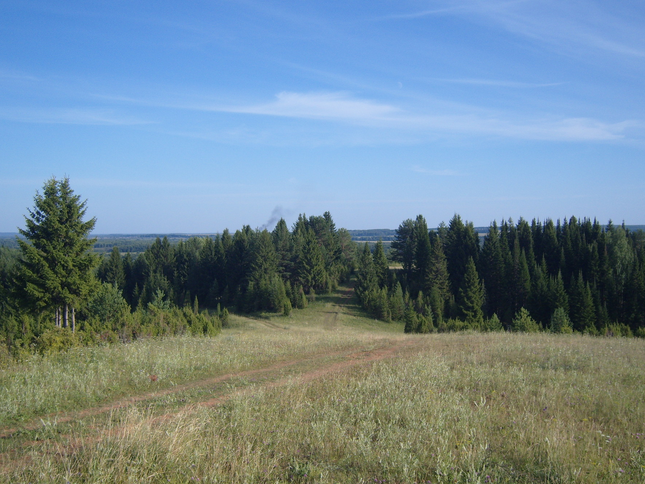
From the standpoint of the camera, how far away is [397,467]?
4.90 metres

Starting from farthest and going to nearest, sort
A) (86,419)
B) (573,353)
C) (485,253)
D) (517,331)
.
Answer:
(485,253), (517,331), (573,353), (86,419)

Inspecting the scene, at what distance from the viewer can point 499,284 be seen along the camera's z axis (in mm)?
65325

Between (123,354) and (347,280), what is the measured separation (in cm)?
6666

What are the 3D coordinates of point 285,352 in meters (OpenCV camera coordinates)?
(-1.22, 3.65, 13.94)

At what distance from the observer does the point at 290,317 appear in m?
58.9

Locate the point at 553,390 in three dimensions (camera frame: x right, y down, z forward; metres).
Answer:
(4.80, 3.09, 8.86)

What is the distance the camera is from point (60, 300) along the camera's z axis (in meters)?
24.9

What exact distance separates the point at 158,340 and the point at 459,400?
39.4ft

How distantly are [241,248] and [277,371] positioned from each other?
67534 mm

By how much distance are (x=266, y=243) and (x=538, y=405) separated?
62.4 meters

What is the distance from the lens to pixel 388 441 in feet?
18.6

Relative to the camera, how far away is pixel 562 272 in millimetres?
68955

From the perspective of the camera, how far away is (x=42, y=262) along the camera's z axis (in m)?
23.8

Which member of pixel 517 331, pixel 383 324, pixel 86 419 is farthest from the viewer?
pixel 383 324

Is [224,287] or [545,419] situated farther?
[224,287]

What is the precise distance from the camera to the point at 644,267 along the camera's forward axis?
57.1 meters

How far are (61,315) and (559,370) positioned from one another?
91.3 ft

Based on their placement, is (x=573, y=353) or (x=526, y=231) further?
(x=526, y=231)

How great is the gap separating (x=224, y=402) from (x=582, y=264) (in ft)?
241

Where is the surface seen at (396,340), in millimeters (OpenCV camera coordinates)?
(3376, 4508, 19421)

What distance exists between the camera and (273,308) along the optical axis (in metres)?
61.3

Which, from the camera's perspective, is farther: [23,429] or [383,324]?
[383,324]
